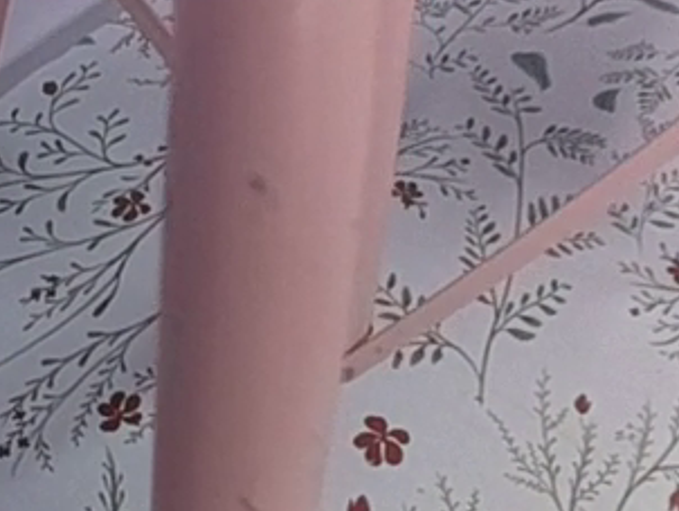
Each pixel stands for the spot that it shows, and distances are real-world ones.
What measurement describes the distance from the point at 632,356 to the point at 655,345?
0.012m

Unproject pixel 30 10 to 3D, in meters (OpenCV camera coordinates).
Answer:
(-0.156, -0.131, 0.362)

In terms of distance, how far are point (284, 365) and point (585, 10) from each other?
16.50 inches

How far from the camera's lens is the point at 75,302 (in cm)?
25.4

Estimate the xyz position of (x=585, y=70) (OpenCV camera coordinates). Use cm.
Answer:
(12.5, -9.2, 36.7)

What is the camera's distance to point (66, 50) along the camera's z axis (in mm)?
357

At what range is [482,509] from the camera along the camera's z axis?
0.704 feet

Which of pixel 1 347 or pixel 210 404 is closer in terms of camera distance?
pixel 210 404

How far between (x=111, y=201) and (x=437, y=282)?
5.01 inches

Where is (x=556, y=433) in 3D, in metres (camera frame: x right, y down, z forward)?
(0.070, 0.054, 0.233)

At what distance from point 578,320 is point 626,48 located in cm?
19.4

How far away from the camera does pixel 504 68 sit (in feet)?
1.187

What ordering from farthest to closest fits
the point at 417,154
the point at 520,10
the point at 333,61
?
the point at 520,10
the point at 417,154
the point at 333,61

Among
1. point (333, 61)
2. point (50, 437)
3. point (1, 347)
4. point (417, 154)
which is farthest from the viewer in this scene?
point (417, 154)

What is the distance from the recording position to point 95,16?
0.381 m

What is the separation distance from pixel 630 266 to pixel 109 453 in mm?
200

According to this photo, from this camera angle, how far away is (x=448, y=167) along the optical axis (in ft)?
1.021

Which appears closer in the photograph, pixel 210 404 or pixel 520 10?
pixel 210 404

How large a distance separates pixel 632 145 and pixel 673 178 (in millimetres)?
25

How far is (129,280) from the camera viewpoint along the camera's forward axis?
262 mm

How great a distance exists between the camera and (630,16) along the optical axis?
0.410 m

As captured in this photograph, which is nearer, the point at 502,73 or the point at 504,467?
the point at 504,467

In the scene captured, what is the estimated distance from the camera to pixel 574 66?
36.8 cm
